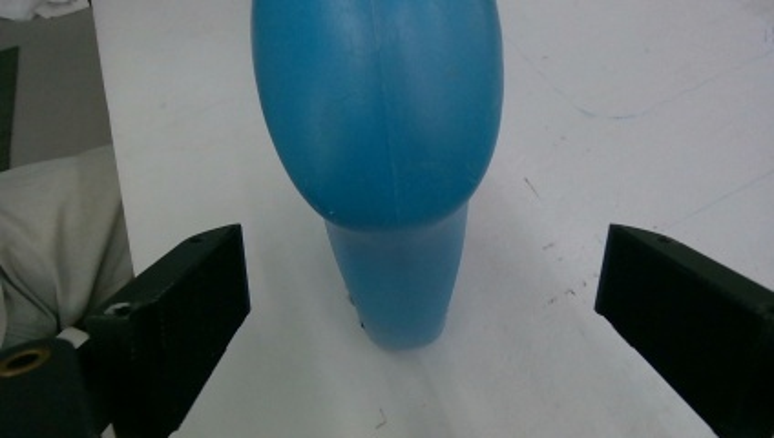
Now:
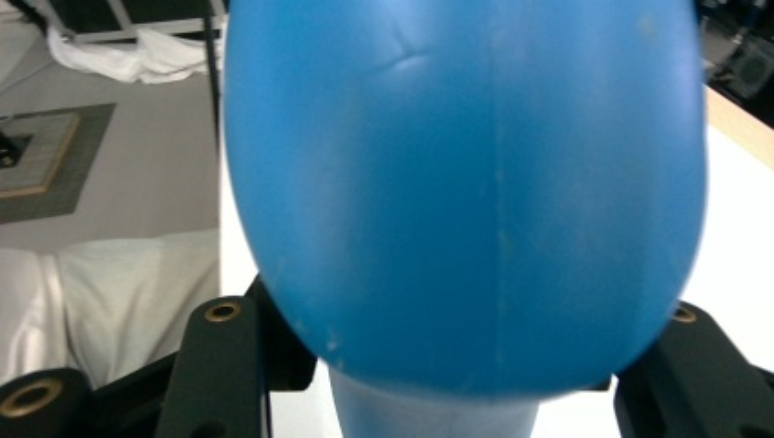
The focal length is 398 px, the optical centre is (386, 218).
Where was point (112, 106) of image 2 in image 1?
[15, 50]
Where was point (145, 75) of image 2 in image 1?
[42, 9]
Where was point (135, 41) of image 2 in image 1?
out of view
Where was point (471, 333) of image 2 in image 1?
moved
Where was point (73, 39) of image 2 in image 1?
out of view
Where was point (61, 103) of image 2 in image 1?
out of view
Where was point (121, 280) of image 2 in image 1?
[39, 203]
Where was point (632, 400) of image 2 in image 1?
on the gripper
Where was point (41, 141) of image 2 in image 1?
out of view
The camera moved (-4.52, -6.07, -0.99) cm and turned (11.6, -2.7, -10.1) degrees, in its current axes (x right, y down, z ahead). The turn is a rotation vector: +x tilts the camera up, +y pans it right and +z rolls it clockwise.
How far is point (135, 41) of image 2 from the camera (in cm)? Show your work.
Match in image 1: out of view, so can't triangulate
Depth by eye ~ 172.5 cm
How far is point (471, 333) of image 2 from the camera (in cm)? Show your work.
Match in image 1: it moved, so can't triangulate
Depth by eye ~ 5.1 cm
